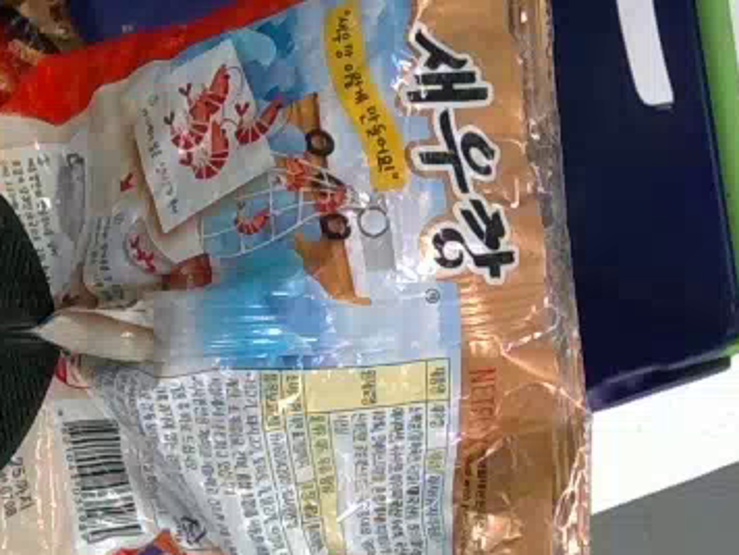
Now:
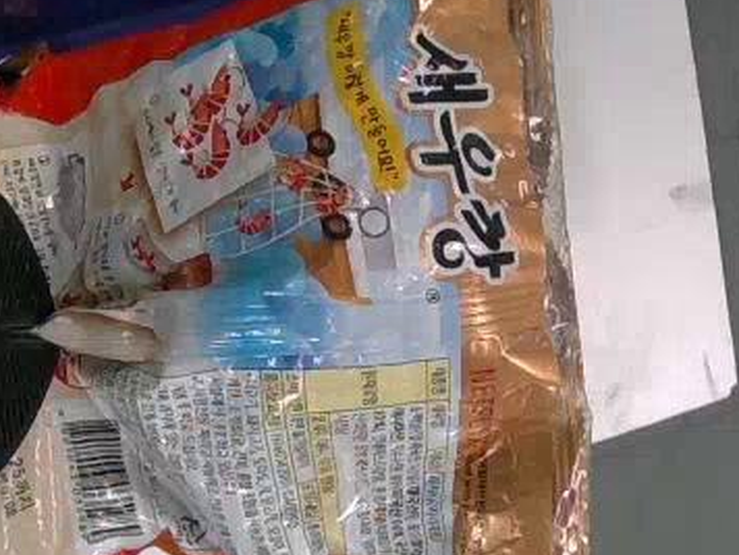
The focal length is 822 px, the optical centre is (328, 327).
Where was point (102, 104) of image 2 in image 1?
moved
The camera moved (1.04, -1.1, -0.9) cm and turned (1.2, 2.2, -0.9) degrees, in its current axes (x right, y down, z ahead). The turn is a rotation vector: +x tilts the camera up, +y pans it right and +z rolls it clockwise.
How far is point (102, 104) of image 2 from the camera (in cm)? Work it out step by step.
Same point in image 1: it moved, so can't triangulate
Depth by eye ≈ 19.6 cm
